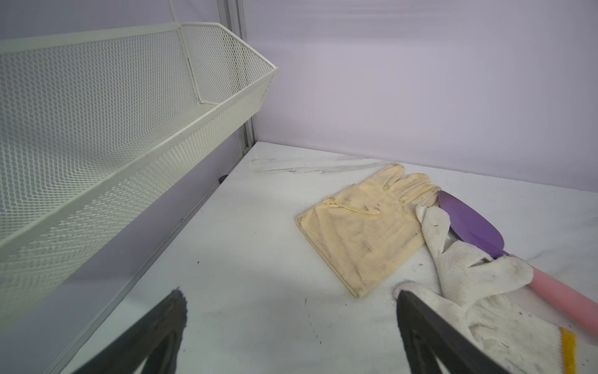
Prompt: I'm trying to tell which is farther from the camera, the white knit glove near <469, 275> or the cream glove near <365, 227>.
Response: the cream glove

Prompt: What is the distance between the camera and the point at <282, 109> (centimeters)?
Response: 49.3 centimeters

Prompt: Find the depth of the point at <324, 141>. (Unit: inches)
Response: 19.8 inches

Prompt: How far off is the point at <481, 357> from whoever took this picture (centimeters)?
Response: 6.1 centimeters

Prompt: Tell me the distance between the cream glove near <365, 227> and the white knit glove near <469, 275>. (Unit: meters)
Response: 0.123 meters

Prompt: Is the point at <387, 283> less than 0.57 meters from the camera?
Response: yes

